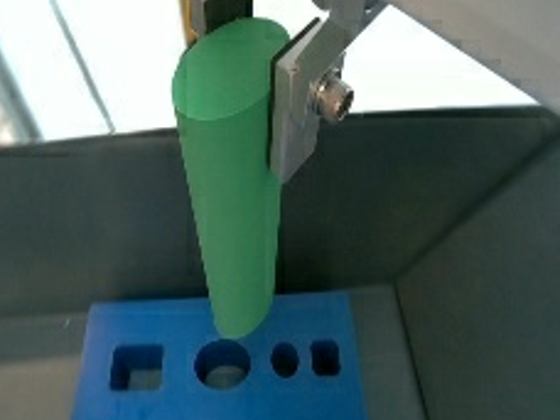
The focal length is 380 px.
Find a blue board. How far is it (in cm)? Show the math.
Position in the image: (146, 413)
Edges: (77, 401), (362, 401)
Span in pixels = 362 - 77 = 285 px
Actual span: about 22.5 cm
Depth = focal length * actual span / span in pixels = 380 * 22.5 / 285 = 30.0 cm
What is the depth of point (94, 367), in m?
0.317
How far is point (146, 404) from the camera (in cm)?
30.2
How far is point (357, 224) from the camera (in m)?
0.353
